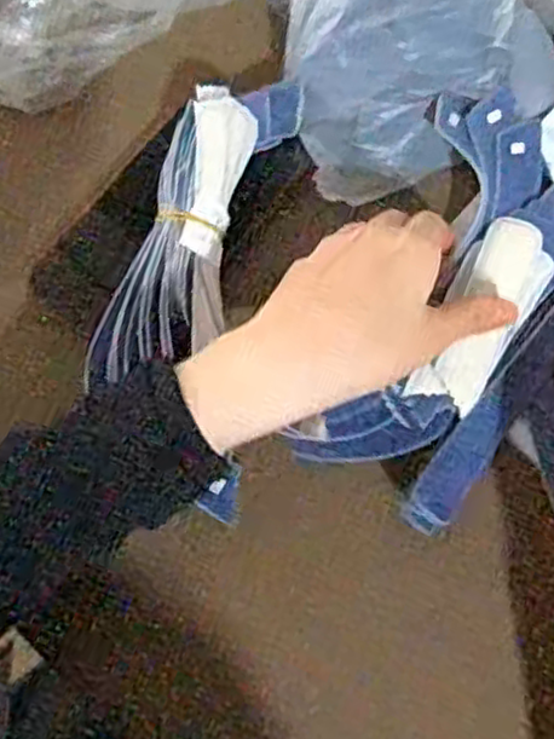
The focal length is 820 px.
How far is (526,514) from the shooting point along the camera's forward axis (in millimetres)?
405

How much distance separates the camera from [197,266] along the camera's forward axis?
0.391m

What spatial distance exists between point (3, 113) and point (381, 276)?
0.242m

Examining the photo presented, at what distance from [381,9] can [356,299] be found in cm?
14.9

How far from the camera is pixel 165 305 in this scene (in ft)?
1.278

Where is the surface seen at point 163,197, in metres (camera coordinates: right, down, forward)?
(-0.057, -0.086, 0.398)

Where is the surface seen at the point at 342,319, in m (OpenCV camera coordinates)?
(0.027, -0.022, 0.342)

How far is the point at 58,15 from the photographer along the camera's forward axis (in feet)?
1.332

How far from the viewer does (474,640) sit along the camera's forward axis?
0.406 metres

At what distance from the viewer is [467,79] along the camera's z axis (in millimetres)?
400

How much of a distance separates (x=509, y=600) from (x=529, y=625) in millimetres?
13

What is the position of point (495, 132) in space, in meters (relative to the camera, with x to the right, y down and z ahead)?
(0.112, -0.123, 0.408)

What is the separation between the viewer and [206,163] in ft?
1.285

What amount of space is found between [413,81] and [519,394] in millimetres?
165

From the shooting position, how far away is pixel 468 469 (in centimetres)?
40.0

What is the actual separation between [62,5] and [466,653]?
374mm

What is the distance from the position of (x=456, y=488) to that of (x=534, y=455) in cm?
4.3

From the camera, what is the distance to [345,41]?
0.391 metres
